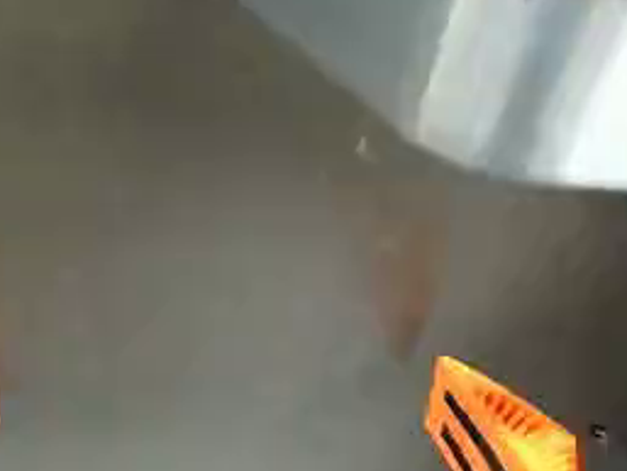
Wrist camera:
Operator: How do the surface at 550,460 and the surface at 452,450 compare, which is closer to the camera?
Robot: the surface at 550,460
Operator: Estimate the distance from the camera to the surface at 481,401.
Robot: 16.5 cm
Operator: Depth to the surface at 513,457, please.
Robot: 14.5 cm
